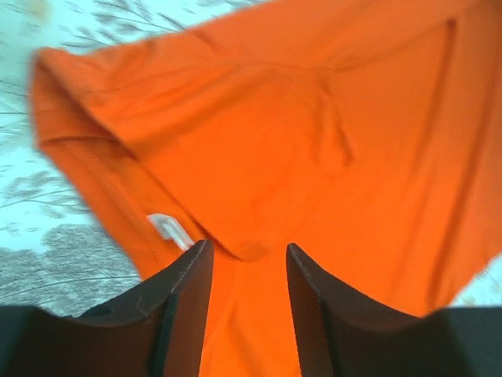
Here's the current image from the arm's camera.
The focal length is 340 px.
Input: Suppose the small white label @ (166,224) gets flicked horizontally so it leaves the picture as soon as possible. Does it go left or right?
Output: left
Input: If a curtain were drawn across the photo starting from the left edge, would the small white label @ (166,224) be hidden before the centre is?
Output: yes
